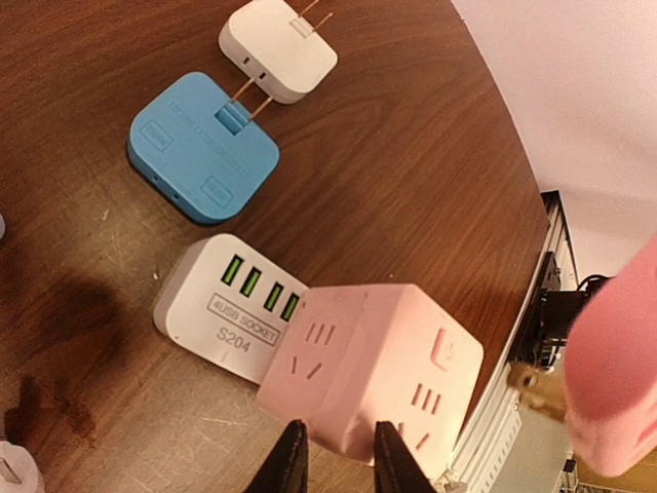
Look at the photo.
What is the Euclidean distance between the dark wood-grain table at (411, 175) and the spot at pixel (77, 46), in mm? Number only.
234

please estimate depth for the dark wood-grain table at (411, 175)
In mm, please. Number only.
253

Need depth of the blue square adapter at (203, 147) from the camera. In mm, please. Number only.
141

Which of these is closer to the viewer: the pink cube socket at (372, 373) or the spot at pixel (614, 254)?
pink cube socket at (372, 373)

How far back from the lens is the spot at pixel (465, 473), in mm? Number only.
283

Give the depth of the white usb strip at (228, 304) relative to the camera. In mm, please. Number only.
131

